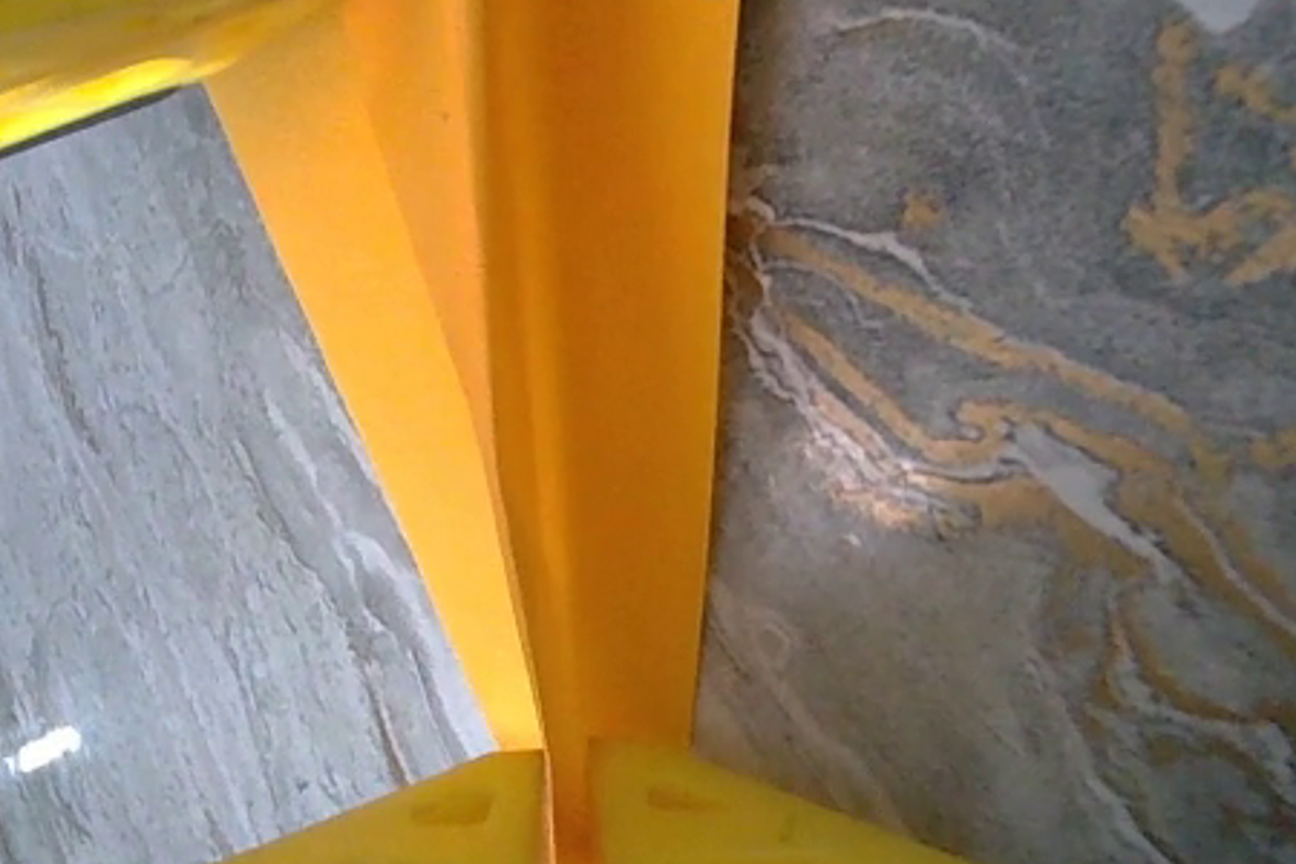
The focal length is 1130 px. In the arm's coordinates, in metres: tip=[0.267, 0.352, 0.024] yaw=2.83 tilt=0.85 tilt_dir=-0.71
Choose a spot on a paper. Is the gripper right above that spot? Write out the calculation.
Paper: at (600, 257)
Going straight down, the gripper lands at: (636, 765)
Error right in the image ≈ 0.005 m, ignoring height (the point only appears left of the landing spot because of the viewpoint)
Error up in the image ≈ 0.045 m
Image right, in the arm's axes = (cos(yaw), sin(yaw)) = (cos(2.83), sin(2.83)) = (-0.952, 0.307)
Image up, in the arm's axes = (-sin(yaw), cos(yaw)) = (-0.307, -0.952)
Move = error right × image right + error up × image up = 0.005 × (-0.952, 0.307) + 0.045 × (-0.307, -0.952) = (-0.019, -0.041) m
Target = tip + move = (0.267, 0.352) + (-0.019, -0.041) = (0.248, 0.311) m
Length of the move = √((-0.019)² + (-0.041)²) = 0.045 m
Lined up (within 0.02 m)? 0.045 ≥ 0.02, so no
